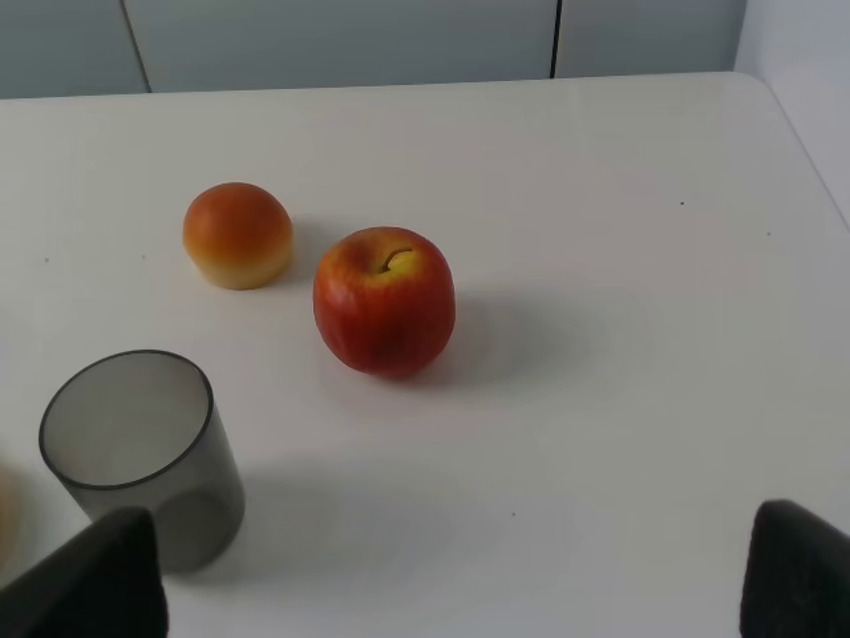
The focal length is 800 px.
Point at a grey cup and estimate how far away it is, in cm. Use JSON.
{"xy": [140, 451], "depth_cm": 38.6}
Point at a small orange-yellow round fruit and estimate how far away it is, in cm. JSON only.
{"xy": [237, 234], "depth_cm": 48.3}
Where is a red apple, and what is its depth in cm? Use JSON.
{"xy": [385, 303], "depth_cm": 41.1}
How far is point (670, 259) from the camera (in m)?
0.52
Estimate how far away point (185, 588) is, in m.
0.38
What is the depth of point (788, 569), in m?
0.11
